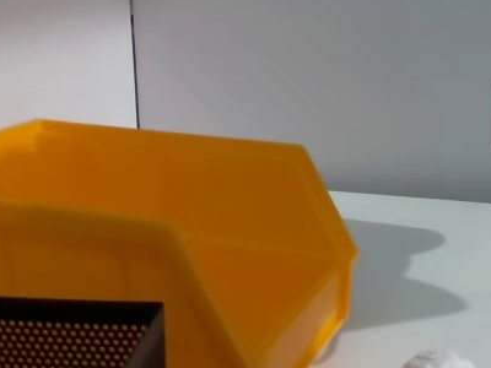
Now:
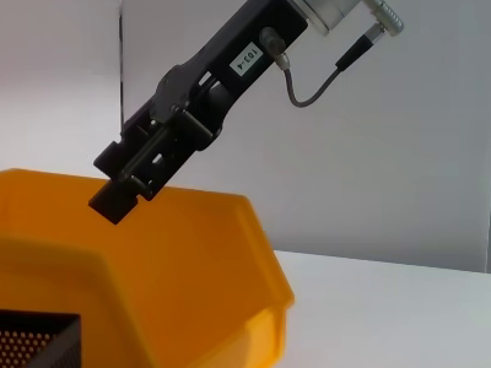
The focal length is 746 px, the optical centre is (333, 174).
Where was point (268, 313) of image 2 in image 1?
[334, 271]
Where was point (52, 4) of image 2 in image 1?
out of view
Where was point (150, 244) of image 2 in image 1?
[197, 200]
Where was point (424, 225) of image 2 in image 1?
[460, 158]
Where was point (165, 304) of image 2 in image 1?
[218, 263]
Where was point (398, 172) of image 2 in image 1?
[433, 104]
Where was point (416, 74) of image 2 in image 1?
out of view
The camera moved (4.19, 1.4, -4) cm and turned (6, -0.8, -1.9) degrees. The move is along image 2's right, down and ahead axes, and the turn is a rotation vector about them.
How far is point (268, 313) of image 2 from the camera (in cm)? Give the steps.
Match in image 1: (334, 271)
Lens distortion: small
Without the rotation = (334, 271) rotated by (-6, 0.8, 1.9) degrees = (340, 352)
Disparity in x = 340 − 268 = 72 px
Pixels from centre = 340 − 333 = 7 px
Depth = (focal length × move right − pixels from centre × move ahead) ÷ disparity = (746 × 4.19 − 7 × (-4)) ÷ 72 = (3125.74 − (-28)) ÷ 72 = 3153.74 ÷ 72 = 43.8 cm
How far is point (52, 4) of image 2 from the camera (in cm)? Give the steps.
Match in image 1: out of view, so can't triangulate
Depth by eye ≈ 67.1 cm
